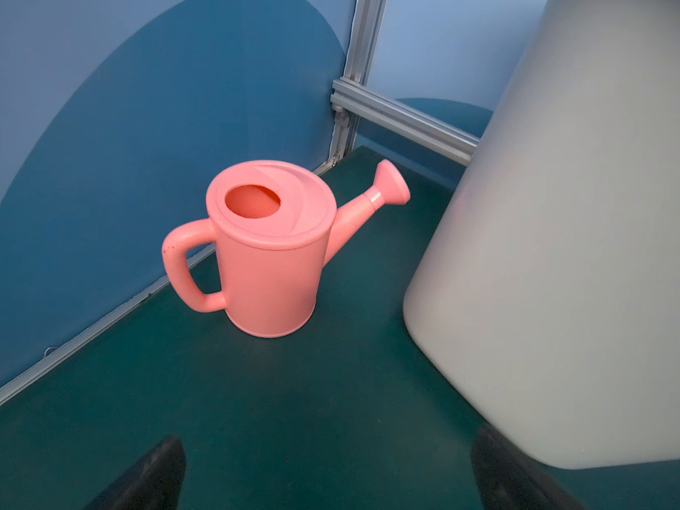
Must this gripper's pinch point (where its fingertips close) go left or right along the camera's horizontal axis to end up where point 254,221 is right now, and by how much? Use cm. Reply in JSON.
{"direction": "left", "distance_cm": 5.2}

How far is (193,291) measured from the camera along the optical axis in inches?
8.76

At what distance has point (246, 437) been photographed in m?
0.20

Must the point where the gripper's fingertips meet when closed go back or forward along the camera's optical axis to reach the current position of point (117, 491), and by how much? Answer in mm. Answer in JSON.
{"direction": "back", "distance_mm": 27}

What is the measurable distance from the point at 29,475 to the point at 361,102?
20.39 inches

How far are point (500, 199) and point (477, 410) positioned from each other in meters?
0.17

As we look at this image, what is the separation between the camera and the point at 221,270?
22.6 cm

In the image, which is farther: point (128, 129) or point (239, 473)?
point (128, 129)

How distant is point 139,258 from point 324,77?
0.34 meters

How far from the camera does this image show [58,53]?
0.18 meters

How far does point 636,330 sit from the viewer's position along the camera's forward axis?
14.3 cm

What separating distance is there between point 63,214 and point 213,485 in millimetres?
219

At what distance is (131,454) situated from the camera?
0.590 feet

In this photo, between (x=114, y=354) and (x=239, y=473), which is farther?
(x=114, y=354)

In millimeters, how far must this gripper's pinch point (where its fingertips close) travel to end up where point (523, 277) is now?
149

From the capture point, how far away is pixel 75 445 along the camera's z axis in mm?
175

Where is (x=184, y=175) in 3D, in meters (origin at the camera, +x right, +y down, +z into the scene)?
(-0.160, -0.074, 0.290)

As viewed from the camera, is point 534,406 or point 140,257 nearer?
point 534,406

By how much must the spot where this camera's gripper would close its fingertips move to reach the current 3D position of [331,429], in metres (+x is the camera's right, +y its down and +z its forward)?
(-0.001, 0.073, 0.132)

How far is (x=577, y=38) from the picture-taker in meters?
0.13

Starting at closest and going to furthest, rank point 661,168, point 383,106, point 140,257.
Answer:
point 661,168 → point 140,257 → point 383,106

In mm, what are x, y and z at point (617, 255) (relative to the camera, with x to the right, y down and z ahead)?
(126, 1, 139)

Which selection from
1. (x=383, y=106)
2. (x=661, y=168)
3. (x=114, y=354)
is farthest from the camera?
(x=383, y=106)

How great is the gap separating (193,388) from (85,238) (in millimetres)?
148

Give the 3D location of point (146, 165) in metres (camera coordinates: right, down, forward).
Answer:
(-0.173, -0.074, 0.252)

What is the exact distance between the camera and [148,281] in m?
0.30

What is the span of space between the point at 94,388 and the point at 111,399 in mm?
17
